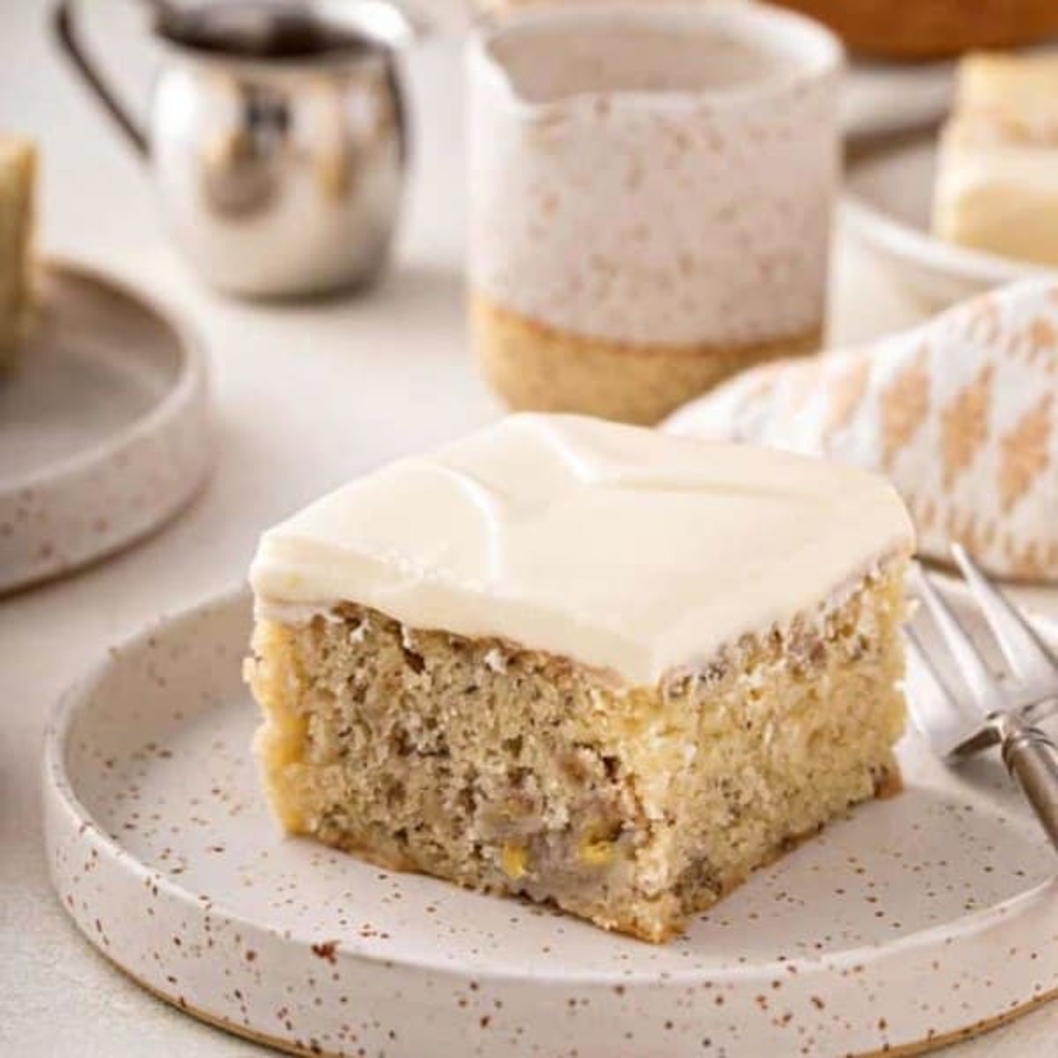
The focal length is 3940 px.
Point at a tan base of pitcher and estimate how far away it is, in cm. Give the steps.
Pixel: (605, 365)
Edges: (482, 362), (813, 351)
Size in pixels = √((813 − 482)² + (362 − 351)²) = 331 px
Actual size ≈ 5.9 cm
Distance from the camera = focal length × actual size / size in pixels = 3940 × 5.9 / 331 = 70.2 cm
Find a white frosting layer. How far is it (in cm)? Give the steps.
Pixel: (589, 542)
Edges: (261, 547), (907, 536)
Size in pixels = √((907 − 261)² + (547 − 536)²) = 646 px
Actual size ≈ 9.1 cm
Distance from the camera = focal length × actual size / size in pixels = 3940 × 9.1 / 646 = 55.5 cm
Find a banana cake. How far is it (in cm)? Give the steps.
Pixel: (581, 663)
Edges: (253, 685), (898, 642)
Size in pixels = √((898 − 253)² + (685 − 642)²) = 646 px
Actual size ≈ 9.1 cm
Distance from the camera = focal length × actual size / size in pixels = 3940 × 9.1 / 646 = 55.5 cm
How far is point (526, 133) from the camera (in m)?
0.681
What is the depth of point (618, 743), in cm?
53.8
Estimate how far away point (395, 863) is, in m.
0.562
